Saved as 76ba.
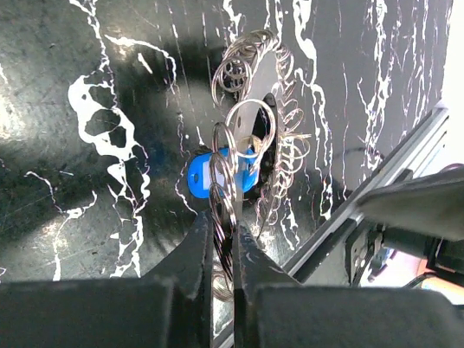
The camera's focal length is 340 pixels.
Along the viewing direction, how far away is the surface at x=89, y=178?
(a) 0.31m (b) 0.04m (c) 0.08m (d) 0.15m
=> (d) 0.15m
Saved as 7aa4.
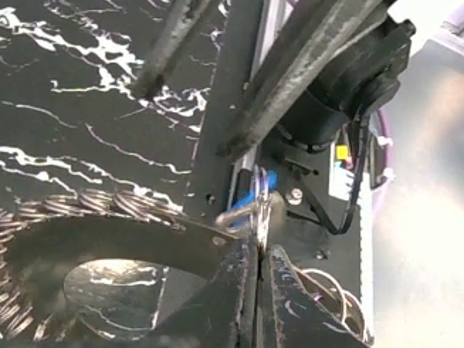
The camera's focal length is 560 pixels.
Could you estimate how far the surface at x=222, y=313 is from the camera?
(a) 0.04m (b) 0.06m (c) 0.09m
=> (c) 0.09m
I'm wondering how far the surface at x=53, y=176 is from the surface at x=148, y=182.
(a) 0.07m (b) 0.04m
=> (a) 0.07m
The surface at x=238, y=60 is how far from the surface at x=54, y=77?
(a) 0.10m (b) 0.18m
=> (b) 0.18m
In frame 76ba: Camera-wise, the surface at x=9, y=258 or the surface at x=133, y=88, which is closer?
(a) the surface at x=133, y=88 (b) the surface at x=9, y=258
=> (b) the surface at x=9, y=258
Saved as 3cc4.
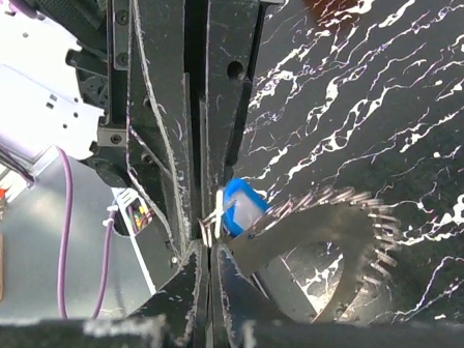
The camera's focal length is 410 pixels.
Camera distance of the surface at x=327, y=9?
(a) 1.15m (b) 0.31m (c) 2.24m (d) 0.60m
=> (d) 0.60m
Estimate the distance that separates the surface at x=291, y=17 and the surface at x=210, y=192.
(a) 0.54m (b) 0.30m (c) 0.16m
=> (a) 0.54m
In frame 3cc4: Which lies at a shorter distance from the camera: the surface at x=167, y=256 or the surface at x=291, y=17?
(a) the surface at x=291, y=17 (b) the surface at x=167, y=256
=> (b) the surface at x=167, y=256
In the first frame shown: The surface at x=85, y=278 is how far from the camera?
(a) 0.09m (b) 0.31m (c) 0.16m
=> (c) 0.16m
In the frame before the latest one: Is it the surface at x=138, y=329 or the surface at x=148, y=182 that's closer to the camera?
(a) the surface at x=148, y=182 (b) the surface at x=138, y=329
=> (b) the surface at x=138, y=329
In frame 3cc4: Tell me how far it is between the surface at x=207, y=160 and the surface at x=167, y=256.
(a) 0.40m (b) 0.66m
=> (a) 0.40m
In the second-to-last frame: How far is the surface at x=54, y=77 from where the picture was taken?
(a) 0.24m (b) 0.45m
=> (b) 0.45m
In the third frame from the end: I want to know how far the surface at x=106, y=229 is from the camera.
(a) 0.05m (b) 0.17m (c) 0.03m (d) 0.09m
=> (b) 0.17m
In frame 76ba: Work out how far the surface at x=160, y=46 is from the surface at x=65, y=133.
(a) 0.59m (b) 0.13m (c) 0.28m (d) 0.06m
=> (d) 0.06m
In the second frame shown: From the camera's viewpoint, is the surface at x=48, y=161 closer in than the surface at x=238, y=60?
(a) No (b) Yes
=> (b) Yes
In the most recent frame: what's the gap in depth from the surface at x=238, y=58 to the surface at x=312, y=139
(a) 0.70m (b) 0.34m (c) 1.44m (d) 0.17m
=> (b) 0.34m
